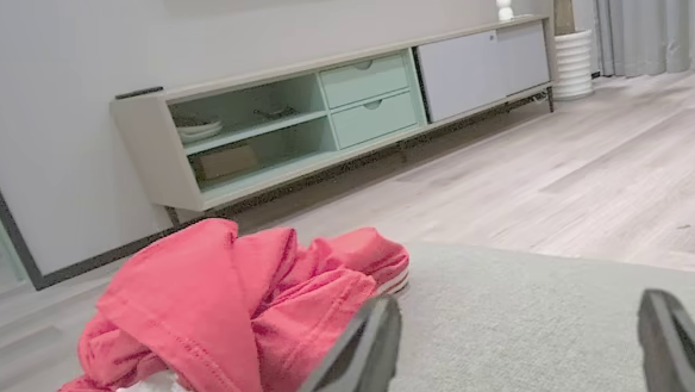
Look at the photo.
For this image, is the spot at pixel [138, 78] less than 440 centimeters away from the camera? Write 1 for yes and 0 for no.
1
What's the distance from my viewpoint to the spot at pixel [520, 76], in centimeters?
The depth is 283.6 centimeters.
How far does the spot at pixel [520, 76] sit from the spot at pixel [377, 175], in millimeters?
Roughly 913 millimeters.
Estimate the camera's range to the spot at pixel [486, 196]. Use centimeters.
The camera is 192.2 centimeters from the spot at pixel [486, 196].
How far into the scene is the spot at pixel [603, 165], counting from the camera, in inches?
I'd estimate 75.4 inches.
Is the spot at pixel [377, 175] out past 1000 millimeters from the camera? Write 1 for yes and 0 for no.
1
